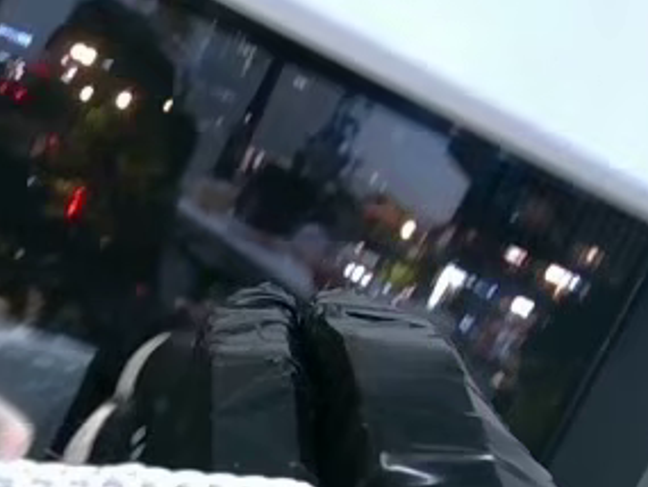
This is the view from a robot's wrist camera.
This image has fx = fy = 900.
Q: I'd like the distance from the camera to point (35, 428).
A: 97.0 centimetres
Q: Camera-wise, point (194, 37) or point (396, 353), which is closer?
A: point (396, 353)
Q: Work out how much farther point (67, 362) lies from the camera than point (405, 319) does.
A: 89.8 centimetres
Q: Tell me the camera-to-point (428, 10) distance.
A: 99.1 centimetres
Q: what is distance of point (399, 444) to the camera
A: 6.5 centimetres
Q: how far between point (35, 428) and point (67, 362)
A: 8.2 centimetres
